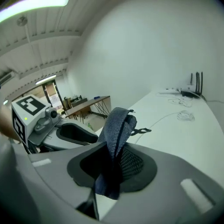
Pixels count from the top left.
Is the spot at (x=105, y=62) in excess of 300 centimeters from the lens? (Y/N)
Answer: N
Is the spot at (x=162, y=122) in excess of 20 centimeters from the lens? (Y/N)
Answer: Y
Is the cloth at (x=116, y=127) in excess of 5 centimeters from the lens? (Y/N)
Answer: Y
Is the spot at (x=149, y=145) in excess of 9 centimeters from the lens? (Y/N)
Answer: Y
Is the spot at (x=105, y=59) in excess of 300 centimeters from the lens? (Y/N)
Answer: N
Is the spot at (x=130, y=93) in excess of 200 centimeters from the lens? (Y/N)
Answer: N
